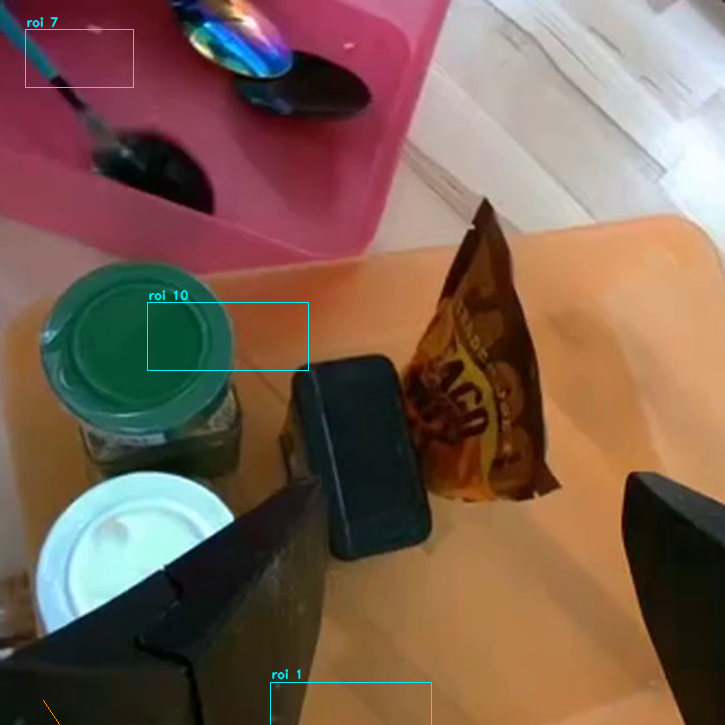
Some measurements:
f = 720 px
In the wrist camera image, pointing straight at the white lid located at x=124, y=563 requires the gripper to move down.
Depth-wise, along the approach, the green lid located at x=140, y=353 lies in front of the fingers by 7.1 centimeters.
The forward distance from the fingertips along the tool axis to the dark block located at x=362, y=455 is 9.0 centimeters.
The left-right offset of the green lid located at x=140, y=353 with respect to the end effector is 8.1 centimeters left.
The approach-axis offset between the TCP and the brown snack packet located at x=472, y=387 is 10.9 centimeters.
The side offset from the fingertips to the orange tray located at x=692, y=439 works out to 10.6 centimeters right.
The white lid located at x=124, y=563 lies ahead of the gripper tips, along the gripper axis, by 4.0 centimeters.
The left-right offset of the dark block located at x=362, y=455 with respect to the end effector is 3.0 centimeters left.
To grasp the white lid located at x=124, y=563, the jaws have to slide left.
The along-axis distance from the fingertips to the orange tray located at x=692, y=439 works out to 19.8 centimeters.
